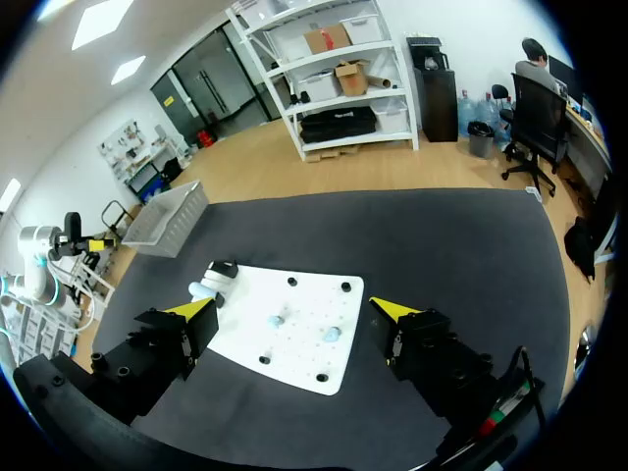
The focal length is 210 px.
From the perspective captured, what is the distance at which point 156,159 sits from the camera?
3.365 meters

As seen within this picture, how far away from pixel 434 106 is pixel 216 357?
2059mm

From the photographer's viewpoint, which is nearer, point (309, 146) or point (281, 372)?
point (281, 372)

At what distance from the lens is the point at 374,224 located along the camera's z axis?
0.323 metres

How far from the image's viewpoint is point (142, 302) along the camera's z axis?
0.412 meters

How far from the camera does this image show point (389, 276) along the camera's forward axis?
257 mm

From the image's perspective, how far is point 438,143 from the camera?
1506 millimetres

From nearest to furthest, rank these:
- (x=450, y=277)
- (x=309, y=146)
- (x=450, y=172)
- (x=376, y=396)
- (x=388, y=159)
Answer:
(x=376, y=396) → (x=450, y=277) → (x=450, y=172) → (x=388, y=159) → (x=309, y=146)

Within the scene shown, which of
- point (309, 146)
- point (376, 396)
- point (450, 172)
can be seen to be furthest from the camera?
point (309, 146)

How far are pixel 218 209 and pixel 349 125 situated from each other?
159.0 centimetres

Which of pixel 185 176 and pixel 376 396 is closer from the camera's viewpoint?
pixel 376 396

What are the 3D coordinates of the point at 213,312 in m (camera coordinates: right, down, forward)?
(-0.046, 0.044, 0.098)

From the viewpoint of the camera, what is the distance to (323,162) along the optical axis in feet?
6.289

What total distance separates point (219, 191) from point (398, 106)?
2.136 meters

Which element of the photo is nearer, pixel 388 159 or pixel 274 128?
pixel 388 159

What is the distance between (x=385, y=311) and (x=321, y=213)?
30.8cm

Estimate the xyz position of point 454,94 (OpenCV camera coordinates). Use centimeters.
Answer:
(127.3, -111.4, 107.9)

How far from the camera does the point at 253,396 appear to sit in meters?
0.205

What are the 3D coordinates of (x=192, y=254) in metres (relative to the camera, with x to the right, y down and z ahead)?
(-0.264, 0.062, 0.460)

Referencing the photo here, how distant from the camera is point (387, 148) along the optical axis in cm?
171.5

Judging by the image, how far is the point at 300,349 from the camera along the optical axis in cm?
23.2

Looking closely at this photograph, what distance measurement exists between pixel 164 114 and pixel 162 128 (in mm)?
460

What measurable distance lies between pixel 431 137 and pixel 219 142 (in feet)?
13.028
